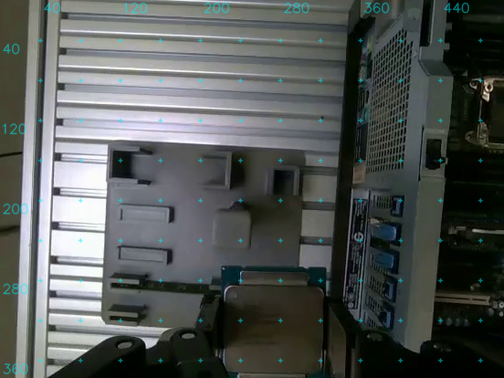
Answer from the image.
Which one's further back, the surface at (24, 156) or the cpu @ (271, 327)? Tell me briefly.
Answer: The surface at (24, 156) is further.
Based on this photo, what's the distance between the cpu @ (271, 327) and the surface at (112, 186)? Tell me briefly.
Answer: Estimated: 11.9 inches.
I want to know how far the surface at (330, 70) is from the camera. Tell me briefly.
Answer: I'd say 16.0 inches.
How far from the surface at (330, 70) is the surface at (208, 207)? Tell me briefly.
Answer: Somewhere around 8.0 inches.
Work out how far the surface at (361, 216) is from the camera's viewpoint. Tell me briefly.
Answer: Roughly 15.2 inches from the viewpoint.
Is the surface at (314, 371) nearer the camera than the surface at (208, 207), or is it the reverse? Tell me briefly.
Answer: That would be the surface at (314, 371).
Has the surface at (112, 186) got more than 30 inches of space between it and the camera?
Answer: no
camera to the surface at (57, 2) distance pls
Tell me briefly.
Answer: Roughly 16.1 inches from the viewpoint.
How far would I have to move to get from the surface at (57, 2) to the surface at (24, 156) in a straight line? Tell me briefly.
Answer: My estimate is 7.1 inches.
